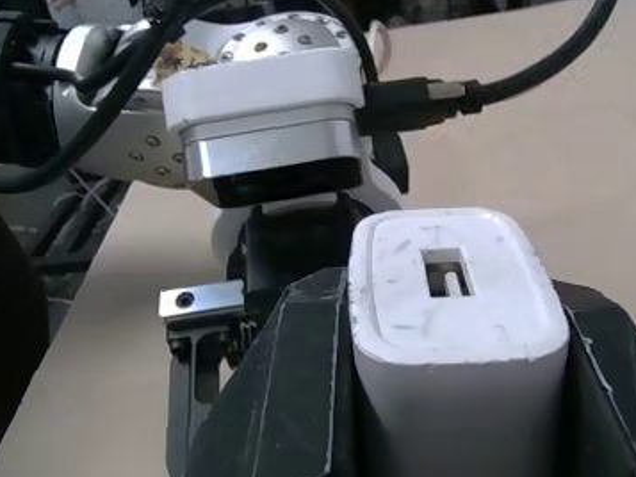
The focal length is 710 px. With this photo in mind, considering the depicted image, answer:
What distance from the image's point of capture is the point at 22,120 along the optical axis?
284 mm

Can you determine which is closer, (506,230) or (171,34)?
(506,230)

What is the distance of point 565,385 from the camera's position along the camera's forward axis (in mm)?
71

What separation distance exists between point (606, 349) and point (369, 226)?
34 millimetres

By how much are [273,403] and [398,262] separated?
25 millimetres

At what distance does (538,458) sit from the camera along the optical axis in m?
0.071

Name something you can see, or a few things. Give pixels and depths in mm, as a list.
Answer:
- white charger (456,362): 66 mm

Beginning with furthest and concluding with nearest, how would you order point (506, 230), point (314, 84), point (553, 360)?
1. point (314, 84)
2. point (506, 230)
3. point (553, 360)

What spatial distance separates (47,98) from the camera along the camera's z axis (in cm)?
28.1

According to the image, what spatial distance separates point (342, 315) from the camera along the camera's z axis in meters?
0.077

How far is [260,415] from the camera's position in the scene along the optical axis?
0.208 ft

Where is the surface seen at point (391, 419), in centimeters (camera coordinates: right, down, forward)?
(0.7, 1.8, 6.9)

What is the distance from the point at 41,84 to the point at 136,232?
13.1 centimetres

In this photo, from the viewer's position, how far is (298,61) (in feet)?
0.561

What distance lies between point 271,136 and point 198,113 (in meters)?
0.018

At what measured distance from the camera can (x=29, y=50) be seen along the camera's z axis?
28.0 centimetres

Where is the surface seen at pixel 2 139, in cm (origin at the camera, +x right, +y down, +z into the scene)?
(-12.4, -3.9, 28.9)

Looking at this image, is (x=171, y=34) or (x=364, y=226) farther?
(x=171, y=34)
